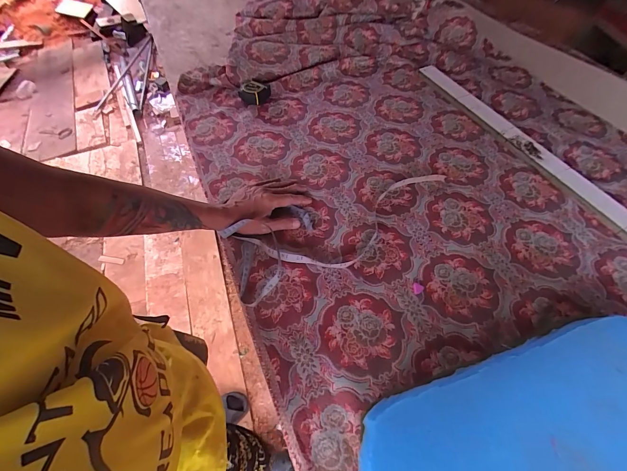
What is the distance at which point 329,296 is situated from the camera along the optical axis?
1.592 ft

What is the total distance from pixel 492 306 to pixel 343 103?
0.590 meters

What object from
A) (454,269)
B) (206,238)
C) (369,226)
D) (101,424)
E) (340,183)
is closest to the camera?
(101,424)

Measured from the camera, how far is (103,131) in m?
2.056

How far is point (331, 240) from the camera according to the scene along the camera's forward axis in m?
0.546

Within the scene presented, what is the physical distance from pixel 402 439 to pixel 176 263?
135.7 centimetres

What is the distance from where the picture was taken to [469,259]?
52.8cm

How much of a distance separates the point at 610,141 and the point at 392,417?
2.745 ft

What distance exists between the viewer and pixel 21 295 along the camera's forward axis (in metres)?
0.202

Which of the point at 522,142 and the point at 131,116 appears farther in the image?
the point at 131,116

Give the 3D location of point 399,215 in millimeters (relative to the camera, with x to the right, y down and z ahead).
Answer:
(168, -39, 583)

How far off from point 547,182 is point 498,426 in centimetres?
52.8

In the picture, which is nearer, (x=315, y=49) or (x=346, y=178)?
(x=346, y=178)

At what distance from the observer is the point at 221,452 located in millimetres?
493

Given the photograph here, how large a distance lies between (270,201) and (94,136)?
83.89 inches

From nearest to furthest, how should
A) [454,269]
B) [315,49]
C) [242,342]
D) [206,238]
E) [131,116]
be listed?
[454,269] < [315,49] < [242,342] < [206,238] < [131,116]

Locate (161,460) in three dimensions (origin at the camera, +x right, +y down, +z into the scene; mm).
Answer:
(-156, 230, 305)

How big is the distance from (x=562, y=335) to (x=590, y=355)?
3.3 cm

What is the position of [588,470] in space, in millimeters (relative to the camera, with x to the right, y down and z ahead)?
(283, 242, 307)

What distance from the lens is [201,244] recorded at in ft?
4.787

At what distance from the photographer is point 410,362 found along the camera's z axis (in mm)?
430

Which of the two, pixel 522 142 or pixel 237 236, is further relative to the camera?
pixel 522 142

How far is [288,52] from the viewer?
2.783 feet
